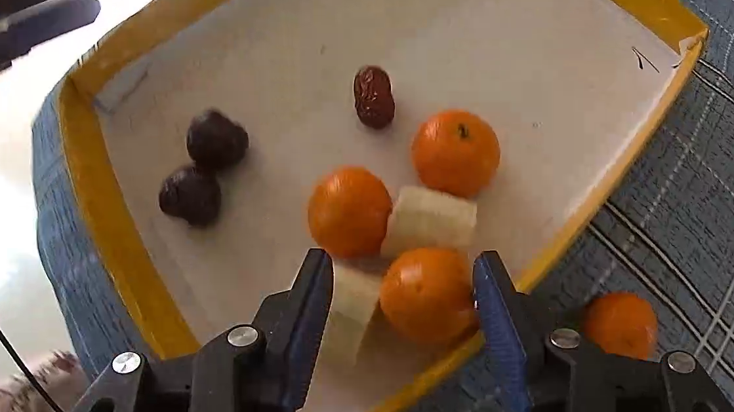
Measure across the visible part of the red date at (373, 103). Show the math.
True span ≈ 3.1 cm
Endpoints: (366, 65), (379, 129)
Apparent span = √((379 - 366)² + (129 - 65)²) = 65 px
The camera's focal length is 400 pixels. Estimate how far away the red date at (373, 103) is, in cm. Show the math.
Distance from the camera = focal length × true span / apparent span = 400 × 3.1 / 65 = 19.1 cm
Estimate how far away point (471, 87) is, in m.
0.205
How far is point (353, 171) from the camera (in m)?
0.154
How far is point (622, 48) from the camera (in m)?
0.223
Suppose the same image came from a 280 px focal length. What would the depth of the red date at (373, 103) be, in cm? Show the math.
Distance from the camera = focal length × true span / apparent span = 280 × 3.1 / 65 = 13.4 cm
